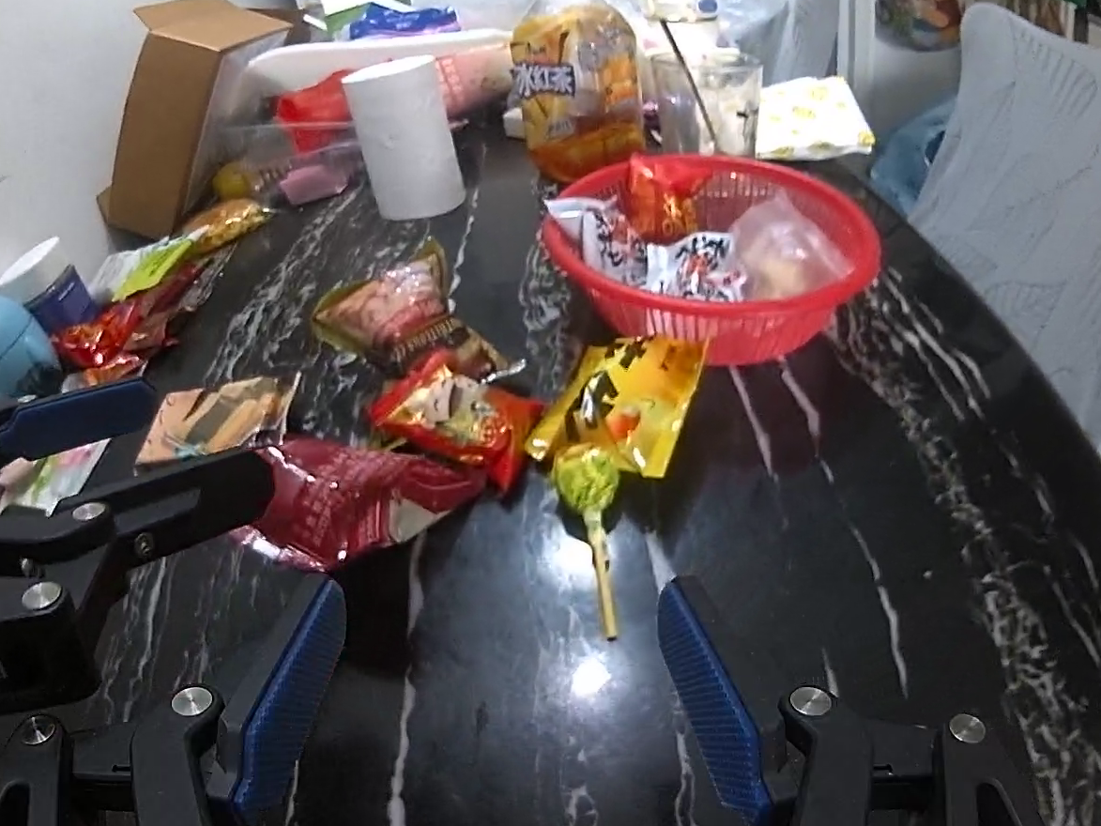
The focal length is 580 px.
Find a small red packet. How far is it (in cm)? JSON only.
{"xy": [458, 420], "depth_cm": 23.4}
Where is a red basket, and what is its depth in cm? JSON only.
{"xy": [756, 330], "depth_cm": 23.0}
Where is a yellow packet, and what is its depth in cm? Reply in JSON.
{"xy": [625, 403], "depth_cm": 22.7}
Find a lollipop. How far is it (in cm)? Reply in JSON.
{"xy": [584, 474], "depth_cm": 21.7}
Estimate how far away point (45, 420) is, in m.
0.143
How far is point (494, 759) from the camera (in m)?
0.169
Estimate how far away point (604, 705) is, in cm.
17.6
